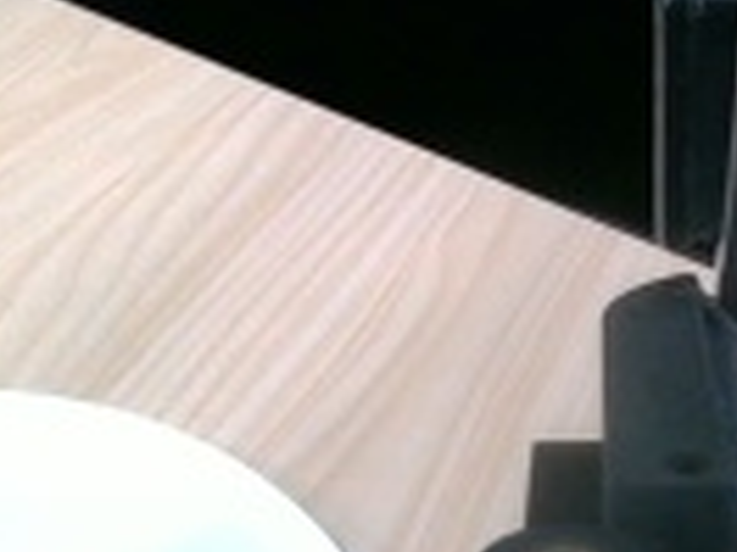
Find the distance between the point at column 371, row 309 and the camera. No need to be exact.
=> roughly 16 inches
Between the point at column 203, row 248 and the point at column 114, row 125, how far is it? No need to be exact.
=> roughly 3 inches
At what distance from the camera does the point at column 438, row 192 appear? No need to be exact.
=> roughly 18 inches
Tell me if the point at column 114, row 125 is nearer to the camera than 12 inches. Return a boolean.
=> false
From the camera, how far is the point at column 488, row 370? No need to be exact.
=> roughly 15 inches
Could you estimate how far the point at column 136, row 320 is from the camera? No need to be exact.
=> roughly 15 inches
How far are the point at column 58, row 504 and the point at column 438, row 192 from each other? No need to be exact.
=> roughly 8 inches
